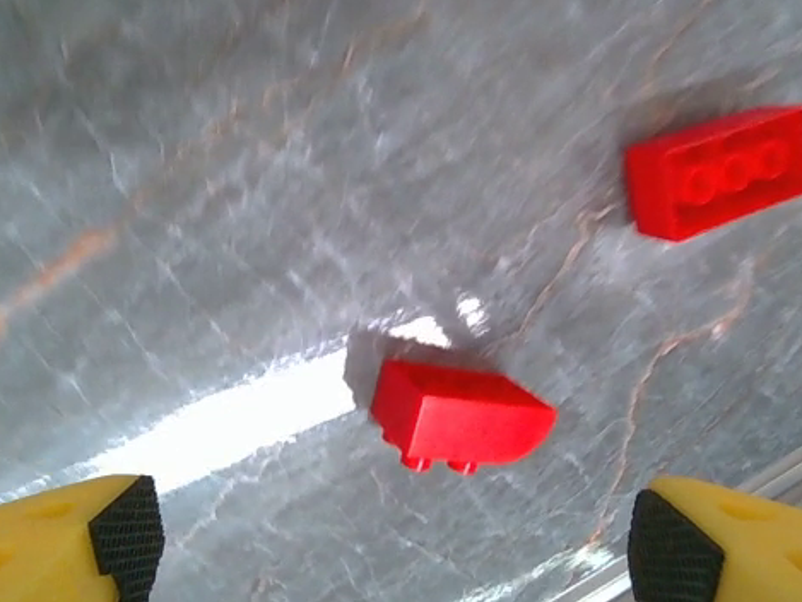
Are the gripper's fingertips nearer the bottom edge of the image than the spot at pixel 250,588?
no
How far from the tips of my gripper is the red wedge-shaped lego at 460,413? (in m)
0.102
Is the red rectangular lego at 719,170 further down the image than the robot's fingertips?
no
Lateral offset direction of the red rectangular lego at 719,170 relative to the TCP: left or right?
right
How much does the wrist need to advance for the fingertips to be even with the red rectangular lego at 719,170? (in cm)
14.5
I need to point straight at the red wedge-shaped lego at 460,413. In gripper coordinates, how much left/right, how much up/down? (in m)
right 0.019 / down 0.052
